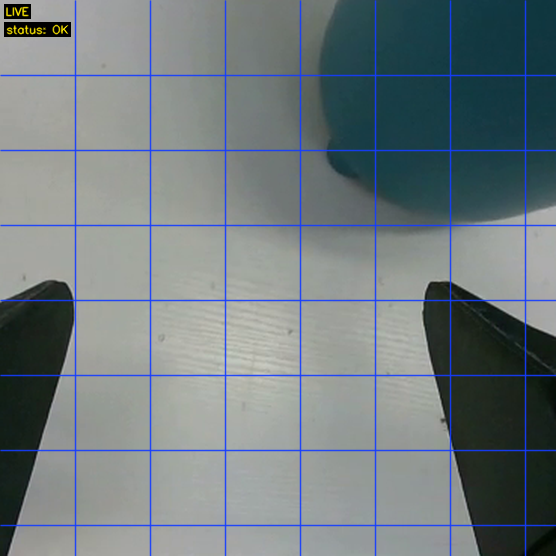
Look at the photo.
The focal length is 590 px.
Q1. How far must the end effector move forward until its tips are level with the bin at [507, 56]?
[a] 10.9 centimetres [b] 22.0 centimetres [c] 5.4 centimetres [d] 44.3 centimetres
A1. [a] 10.9 centimetres

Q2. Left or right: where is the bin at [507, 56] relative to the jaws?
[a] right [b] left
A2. [a] right

